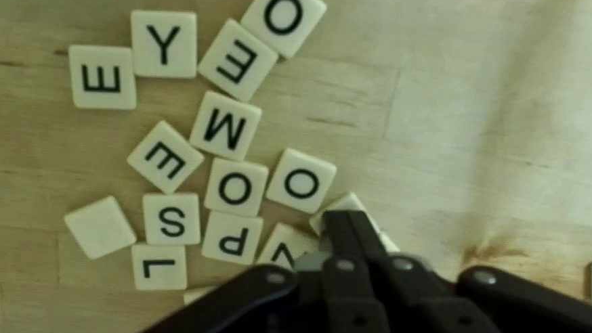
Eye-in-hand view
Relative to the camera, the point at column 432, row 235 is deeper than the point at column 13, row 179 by 25 millimetres.
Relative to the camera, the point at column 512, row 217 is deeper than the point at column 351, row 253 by 47 millimetres.
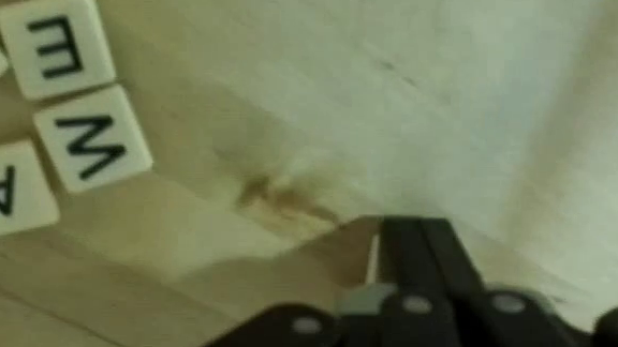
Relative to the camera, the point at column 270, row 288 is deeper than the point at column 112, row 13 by 25 millimetres.
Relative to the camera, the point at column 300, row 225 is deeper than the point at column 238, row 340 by 57 millimetres.
